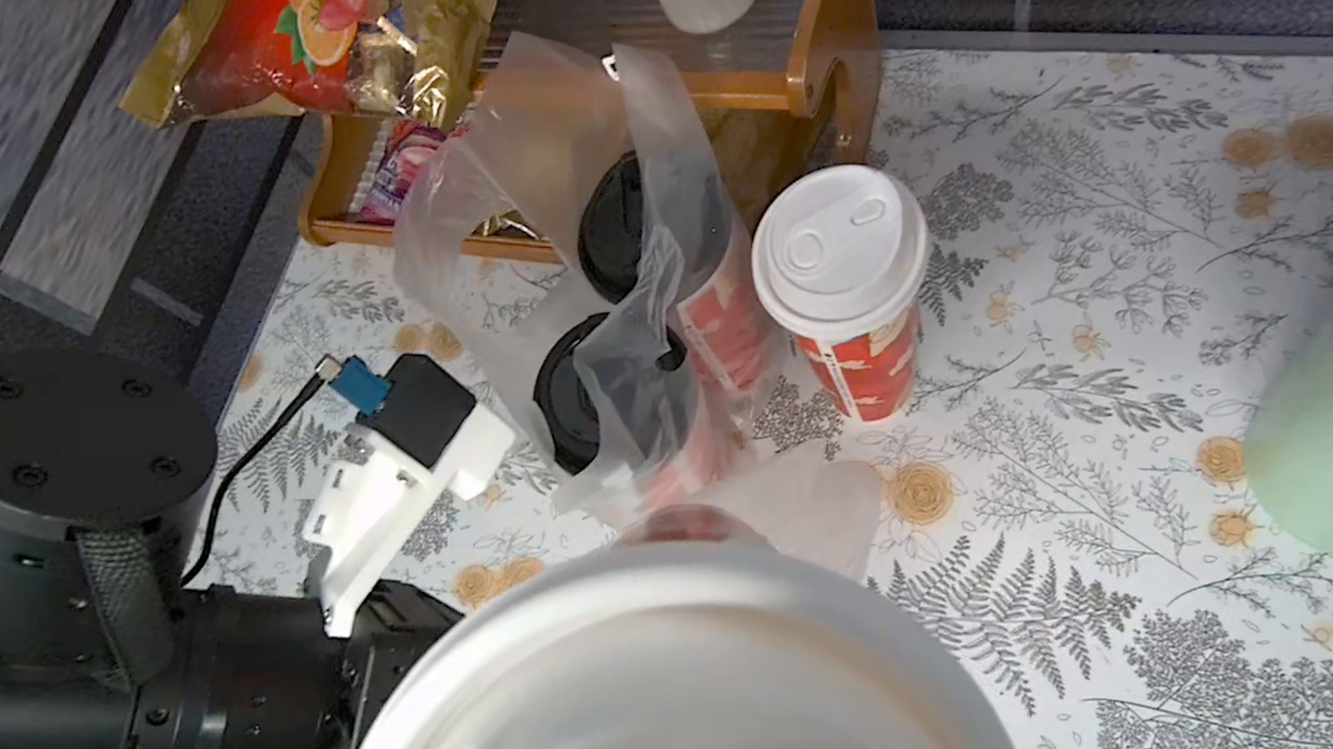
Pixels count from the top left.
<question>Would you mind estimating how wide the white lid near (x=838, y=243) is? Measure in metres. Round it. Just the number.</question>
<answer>0.09</answer>
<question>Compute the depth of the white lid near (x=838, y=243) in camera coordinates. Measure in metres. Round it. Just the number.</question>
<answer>0.41</answer>
